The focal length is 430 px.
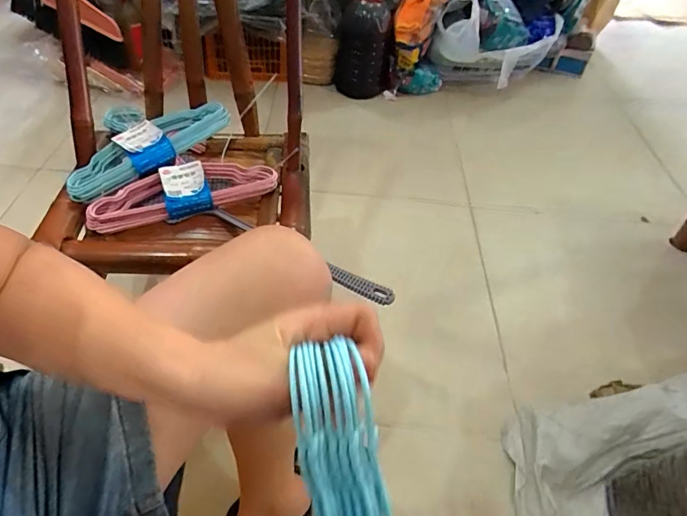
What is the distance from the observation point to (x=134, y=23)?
1.320 metres

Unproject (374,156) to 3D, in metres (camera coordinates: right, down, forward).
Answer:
(0.085, -0.299, 1.258)

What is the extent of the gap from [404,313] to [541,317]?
29.2cm

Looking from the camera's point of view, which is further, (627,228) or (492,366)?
(627,228)

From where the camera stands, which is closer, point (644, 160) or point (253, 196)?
point (253, 196)

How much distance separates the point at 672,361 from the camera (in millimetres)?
947

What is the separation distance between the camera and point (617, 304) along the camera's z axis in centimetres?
103.8

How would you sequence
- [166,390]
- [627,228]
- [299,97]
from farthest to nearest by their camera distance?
[627,228], [299,97], [166,390]

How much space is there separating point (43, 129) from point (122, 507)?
1.398 m

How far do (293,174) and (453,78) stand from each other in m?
1.126

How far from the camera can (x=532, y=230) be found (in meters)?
1.147

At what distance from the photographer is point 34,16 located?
1290 mm

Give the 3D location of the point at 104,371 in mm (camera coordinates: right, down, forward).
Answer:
(-159, 75, 274)

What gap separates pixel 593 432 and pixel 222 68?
143.5cm

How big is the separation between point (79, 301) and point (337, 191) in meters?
0.934

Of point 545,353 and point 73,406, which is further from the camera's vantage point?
point 545,353

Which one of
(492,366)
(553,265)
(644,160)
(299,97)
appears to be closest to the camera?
(299,97)

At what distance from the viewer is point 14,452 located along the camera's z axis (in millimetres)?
345

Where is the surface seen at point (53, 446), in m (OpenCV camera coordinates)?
(-0.261, 0.168, 0.369)

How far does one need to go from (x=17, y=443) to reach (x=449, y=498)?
2.145 ft

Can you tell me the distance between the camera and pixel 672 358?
3.127 feet

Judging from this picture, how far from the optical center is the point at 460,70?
1547 mm

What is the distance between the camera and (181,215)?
0.639 m
